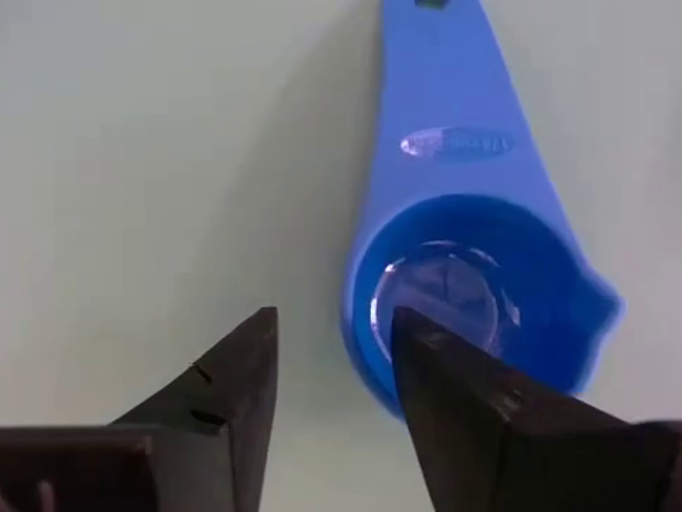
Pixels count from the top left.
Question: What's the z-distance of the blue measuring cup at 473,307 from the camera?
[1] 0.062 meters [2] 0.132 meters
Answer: [2] 0.132 meters

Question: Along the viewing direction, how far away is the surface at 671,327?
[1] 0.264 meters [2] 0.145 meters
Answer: [2] 0.145 meters

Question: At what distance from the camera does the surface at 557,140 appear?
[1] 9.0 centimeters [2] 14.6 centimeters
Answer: [2] 14.6 centimeters

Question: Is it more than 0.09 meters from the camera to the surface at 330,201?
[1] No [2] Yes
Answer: [2] Yes

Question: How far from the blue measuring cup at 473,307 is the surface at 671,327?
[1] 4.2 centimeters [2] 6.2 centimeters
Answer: [2] 6.2 centimeters

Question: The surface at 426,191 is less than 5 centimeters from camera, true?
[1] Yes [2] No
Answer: [2] No

